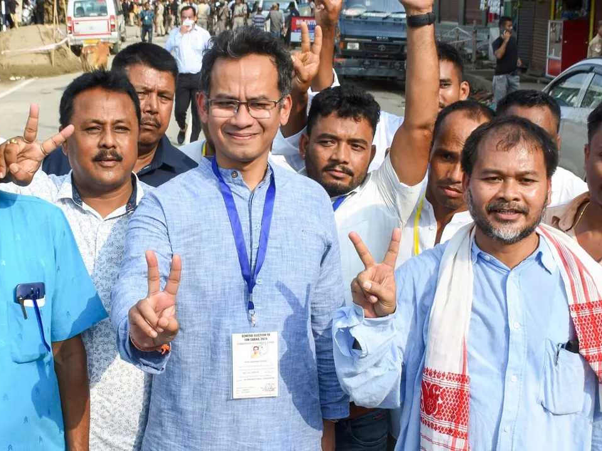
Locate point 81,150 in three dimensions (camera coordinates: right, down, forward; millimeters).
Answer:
(-854, -292, 2788)

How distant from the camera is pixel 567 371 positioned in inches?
87.8

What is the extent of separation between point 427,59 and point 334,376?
1.25m

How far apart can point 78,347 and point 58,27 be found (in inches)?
1119

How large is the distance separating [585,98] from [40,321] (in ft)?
23.4

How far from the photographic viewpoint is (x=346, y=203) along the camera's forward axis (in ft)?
9.96

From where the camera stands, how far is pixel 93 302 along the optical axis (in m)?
2.39

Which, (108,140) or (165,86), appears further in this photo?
(165,86)

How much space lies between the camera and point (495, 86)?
1389 centimetres

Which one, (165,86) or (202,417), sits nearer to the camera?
(202,417)

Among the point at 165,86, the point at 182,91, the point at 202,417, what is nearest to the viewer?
the point at 202,417

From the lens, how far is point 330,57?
3.96 meters

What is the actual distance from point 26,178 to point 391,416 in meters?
1.65

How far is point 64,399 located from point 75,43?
2671 cm

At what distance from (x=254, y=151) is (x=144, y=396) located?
0.98 meters

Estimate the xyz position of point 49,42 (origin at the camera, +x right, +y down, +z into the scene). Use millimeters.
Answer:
(-9226, -6700, 26176)

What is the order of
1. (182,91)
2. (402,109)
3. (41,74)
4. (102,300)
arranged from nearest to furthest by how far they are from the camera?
1. (102,300)
2. (182,91)
3. (402,109)
4. (41,74)

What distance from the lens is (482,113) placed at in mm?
3189

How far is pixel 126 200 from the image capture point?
284cm

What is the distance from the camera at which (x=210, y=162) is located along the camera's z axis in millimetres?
2343

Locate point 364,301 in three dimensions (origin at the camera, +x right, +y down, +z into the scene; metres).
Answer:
(0.18, 0.22, 2.07)

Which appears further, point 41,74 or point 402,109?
point 41,74

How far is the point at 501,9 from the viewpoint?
21.5 m
